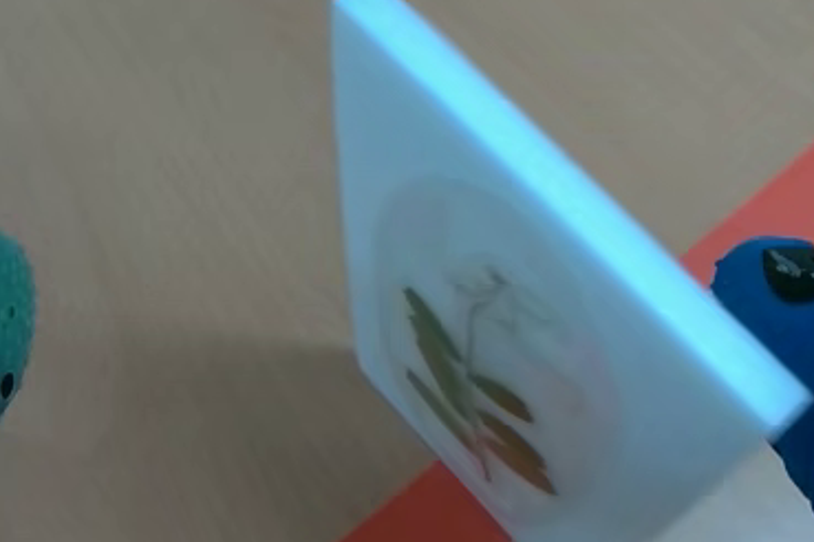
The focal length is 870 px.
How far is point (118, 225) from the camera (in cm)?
18.3
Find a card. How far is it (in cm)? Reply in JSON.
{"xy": [508, 360], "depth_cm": 10.3}
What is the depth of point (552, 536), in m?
0.13
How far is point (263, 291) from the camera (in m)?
0.18
